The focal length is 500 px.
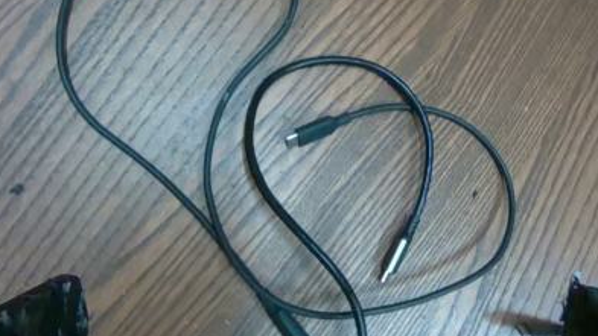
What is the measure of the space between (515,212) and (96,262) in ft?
0.818

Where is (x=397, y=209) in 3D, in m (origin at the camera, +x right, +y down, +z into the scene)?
(0.061, 0.025, 0.301)

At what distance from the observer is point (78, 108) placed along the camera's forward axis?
0.882 ft

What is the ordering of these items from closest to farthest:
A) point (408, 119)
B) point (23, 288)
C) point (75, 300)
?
point (75, 300) → point (23, 288) → point (408, 119)

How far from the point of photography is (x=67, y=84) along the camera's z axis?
26.8 centimetres

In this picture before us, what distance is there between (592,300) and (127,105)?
245mm

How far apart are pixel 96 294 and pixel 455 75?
245 mm

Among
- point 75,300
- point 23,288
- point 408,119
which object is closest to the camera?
point 75,300

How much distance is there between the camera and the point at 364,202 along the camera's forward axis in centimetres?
29.7

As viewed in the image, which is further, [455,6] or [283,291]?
[455,6]

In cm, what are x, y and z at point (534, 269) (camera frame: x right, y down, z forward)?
(15.3, 6.6, 31.6)

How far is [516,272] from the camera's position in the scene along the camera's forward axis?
313 millimetres

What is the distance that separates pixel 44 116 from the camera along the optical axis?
26.7cm

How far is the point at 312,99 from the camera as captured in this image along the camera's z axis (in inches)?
11.58

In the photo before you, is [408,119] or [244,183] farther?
[408,119]

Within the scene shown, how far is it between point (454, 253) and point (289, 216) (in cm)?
10.6

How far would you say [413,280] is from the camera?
0.300m

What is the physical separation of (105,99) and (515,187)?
0.835 feet

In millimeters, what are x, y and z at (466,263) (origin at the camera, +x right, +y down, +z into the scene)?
(105, 59, 307)

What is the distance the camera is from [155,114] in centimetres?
27.7

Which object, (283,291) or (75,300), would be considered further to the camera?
(283,291)

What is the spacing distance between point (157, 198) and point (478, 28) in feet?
0.750

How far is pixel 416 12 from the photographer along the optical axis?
1.016 feet
